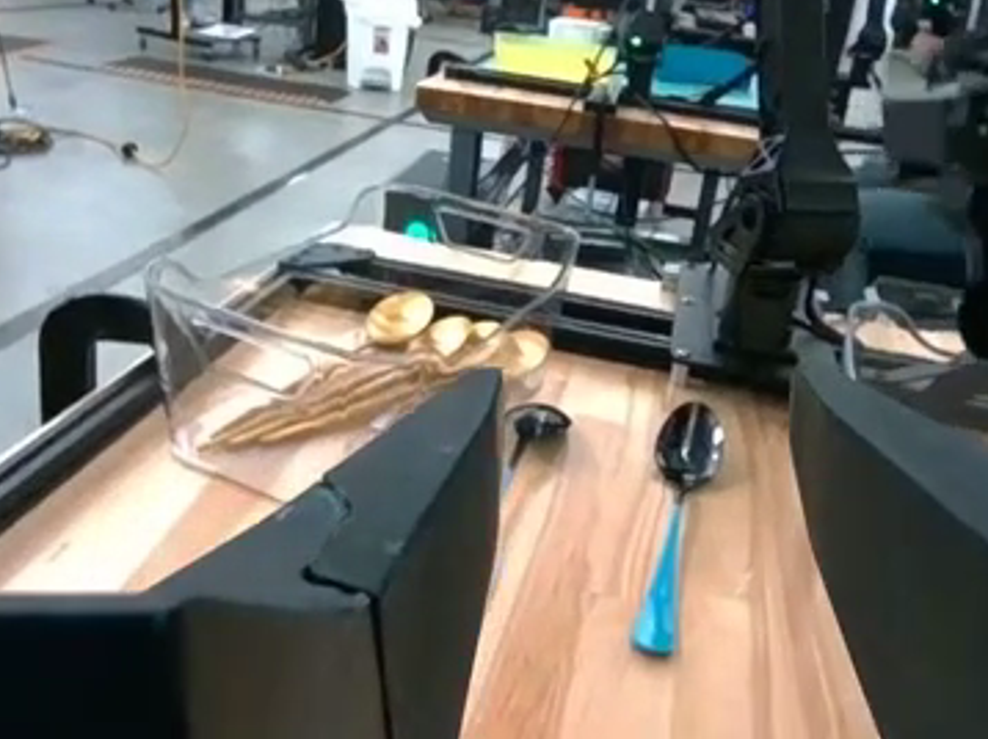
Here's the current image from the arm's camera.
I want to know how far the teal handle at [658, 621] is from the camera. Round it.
43 centimetres
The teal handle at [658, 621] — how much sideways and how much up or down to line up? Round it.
right 3 centimetres and down 25 centimetres
